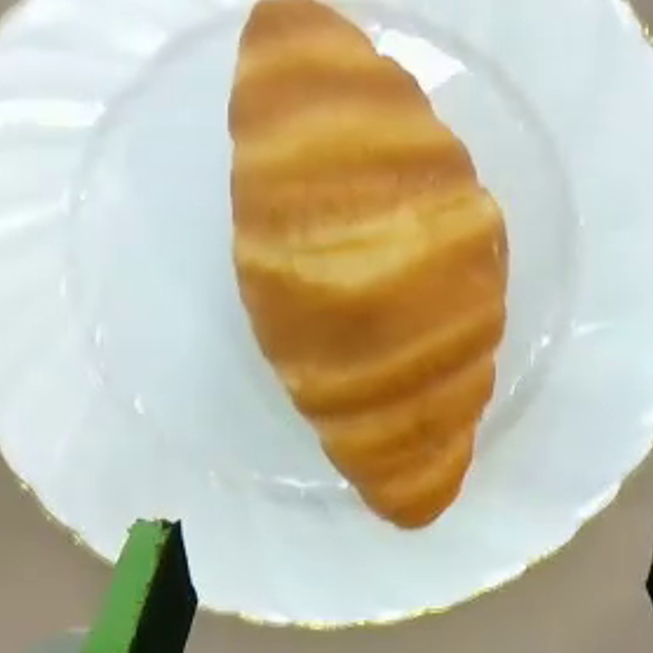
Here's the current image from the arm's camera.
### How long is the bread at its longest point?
roughly 12.8 centimetres

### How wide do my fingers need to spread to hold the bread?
roughly 6.8 centimetres

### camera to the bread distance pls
roughly 19.4 centimetres

